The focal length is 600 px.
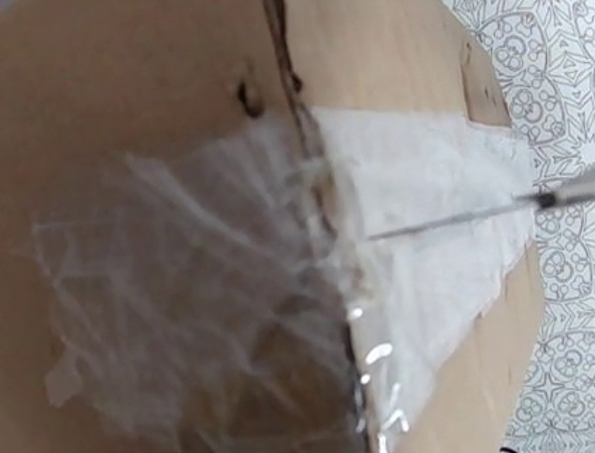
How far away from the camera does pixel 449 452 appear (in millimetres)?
110

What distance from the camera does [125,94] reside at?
8.6 centimetres

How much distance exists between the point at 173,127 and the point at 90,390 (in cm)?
5.0

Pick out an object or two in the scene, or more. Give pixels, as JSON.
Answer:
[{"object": "thin blade", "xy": [464, 217]}]

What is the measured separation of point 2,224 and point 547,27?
711 millimetres

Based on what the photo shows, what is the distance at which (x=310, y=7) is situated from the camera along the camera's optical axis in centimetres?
8.3

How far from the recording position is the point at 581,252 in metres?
0.716

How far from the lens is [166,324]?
88mm

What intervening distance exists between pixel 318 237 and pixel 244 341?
1.9cm

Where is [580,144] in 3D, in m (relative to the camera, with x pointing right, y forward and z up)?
(0.361, 0.683, 0.108)

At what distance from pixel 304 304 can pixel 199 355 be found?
0.020m

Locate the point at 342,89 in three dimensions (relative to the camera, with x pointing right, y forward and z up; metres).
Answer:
(0.007, 0.087, 0.020)

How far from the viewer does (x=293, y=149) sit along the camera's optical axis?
76 mm

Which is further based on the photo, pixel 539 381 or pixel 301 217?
pixel 539 381

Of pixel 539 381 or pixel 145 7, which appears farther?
pixel 539 381

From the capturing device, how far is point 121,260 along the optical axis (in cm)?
9.0

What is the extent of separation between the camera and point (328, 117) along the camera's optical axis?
0.264 ft

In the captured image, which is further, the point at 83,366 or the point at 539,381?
the point at 539,381
